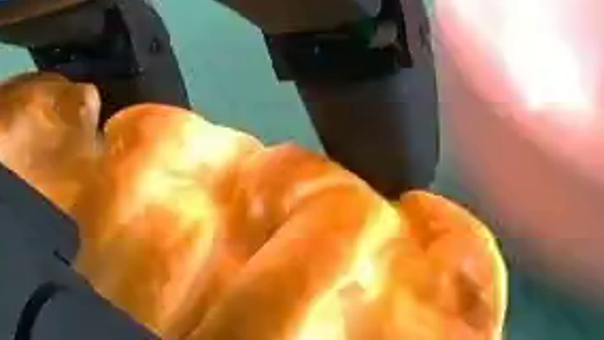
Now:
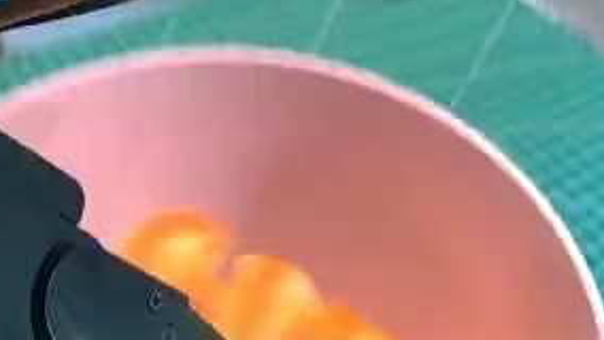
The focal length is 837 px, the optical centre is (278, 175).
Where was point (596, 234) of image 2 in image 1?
out of view
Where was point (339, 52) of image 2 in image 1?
out of view
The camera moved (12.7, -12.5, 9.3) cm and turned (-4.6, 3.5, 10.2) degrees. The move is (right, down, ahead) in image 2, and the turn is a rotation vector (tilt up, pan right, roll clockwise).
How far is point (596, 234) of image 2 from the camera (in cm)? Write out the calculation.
Same point in image 1: out of view, so can't triangulate
Depth: about 35.3 cm
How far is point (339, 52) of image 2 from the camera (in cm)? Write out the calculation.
Same point in image 1: out of view, so can't triangulate
Depth: about 44.0 cm
